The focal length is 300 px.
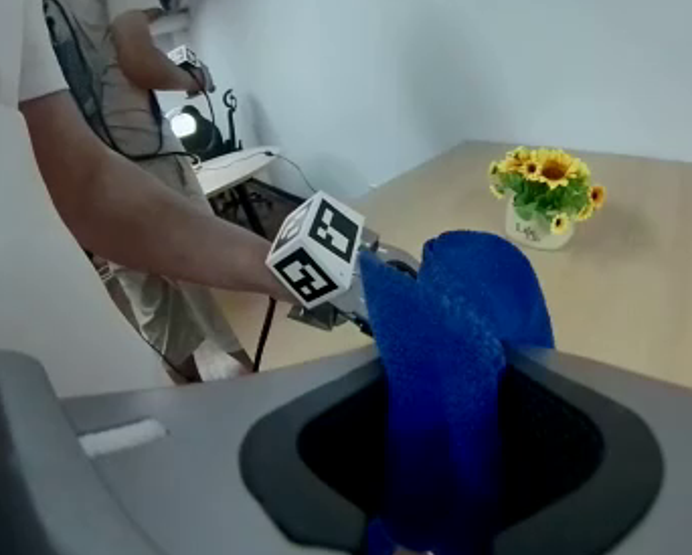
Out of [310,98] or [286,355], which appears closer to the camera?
[286,355]

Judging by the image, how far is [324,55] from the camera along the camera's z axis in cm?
137.3

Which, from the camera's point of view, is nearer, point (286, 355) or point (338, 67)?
point (286, 355)

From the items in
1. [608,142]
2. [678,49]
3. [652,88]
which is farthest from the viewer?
[608,142]

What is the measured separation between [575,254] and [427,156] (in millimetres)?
929

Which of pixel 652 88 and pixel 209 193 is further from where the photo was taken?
pixel 209 193

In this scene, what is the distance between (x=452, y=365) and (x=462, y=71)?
1.066 metres

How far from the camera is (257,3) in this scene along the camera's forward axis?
164.3cm

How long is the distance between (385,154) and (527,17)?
3.074ft

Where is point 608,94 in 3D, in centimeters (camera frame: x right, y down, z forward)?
(64.8, -45.4, 48.6)

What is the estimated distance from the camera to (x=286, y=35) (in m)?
1.559

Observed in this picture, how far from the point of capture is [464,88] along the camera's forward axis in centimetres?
85.1

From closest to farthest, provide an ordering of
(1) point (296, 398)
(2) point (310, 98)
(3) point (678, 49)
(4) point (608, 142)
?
(1) point (296, 398), (3) point (678, 49), (4) point (608, 142), (2) point (310, 98)

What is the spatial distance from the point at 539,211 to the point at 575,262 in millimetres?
104

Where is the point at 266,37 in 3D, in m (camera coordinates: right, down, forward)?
(-0.669, -1.531, 1.762)

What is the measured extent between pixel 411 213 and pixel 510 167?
11.21 inches

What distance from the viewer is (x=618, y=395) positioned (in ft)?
0.185

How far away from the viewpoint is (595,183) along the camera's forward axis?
504mm

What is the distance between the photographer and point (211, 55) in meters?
2.965

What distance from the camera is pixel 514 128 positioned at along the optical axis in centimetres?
78.5

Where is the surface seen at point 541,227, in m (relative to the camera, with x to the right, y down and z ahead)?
(0.304, -0.068, 0.414)

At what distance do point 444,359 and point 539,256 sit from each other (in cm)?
44.1

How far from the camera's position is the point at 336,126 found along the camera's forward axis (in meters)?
1.628
